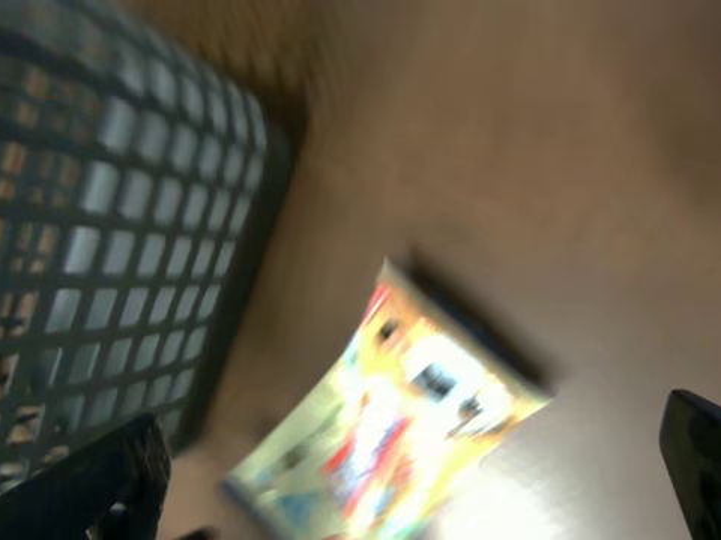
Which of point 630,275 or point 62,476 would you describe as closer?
point 62,476

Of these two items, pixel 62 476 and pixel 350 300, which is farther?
pixel 350 300

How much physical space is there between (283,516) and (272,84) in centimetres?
34.5

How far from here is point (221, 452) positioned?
434 mm

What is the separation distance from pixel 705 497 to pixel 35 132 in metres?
0.28

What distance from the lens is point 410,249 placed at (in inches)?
13.81

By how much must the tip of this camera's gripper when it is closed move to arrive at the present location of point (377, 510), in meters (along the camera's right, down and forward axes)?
(0.004, 0.120, 0.217)

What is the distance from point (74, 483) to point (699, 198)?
30.7cm

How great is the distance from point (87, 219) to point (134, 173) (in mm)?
36

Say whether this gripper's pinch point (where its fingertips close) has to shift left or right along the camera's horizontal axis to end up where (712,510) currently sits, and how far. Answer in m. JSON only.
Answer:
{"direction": "right", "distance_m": 0.052}

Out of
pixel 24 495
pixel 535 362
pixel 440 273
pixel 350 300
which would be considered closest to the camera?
pixel 24 495

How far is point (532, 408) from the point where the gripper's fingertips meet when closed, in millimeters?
207

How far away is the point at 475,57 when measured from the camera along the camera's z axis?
13.15 inches

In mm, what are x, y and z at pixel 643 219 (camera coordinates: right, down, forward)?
(167, -30, 274)

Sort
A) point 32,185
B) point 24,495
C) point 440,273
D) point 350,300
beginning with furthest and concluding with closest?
point 350,300 → point 440,273 → point 32,185 → point 24,495

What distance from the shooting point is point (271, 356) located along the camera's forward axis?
1.349ft

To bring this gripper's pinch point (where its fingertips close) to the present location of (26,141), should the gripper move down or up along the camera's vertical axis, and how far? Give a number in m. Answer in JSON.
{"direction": "up", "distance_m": 0.093}

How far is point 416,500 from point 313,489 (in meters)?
0.07

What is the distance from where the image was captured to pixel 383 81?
1.217 feet

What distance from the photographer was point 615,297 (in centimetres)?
27.9

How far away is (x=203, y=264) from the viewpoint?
36.2cm

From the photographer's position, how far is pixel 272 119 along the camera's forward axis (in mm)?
399

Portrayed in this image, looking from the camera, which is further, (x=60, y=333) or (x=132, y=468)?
(x=60, y=333)

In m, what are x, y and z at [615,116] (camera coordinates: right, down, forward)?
(0.156, -0.094, 0.285)

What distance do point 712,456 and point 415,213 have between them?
0.940 ft

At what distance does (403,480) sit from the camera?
1.022 feet

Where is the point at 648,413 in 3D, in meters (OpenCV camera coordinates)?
(0.166, 0.083, 0.267)
